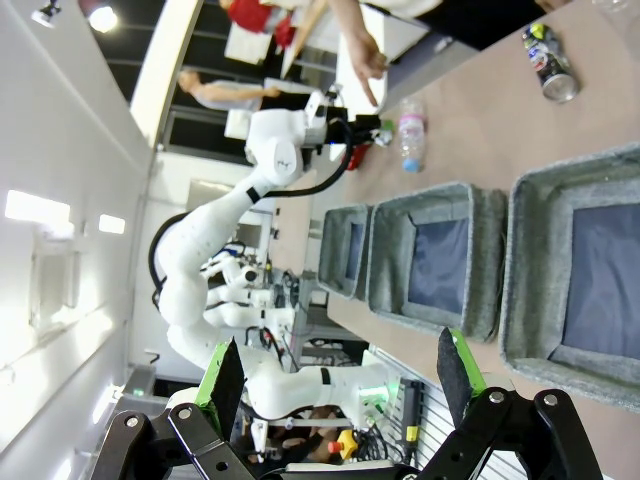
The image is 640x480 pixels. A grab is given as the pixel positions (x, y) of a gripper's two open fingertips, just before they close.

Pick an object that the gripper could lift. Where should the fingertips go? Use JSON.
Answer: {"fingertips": [[536, 77], [569, 44]]}

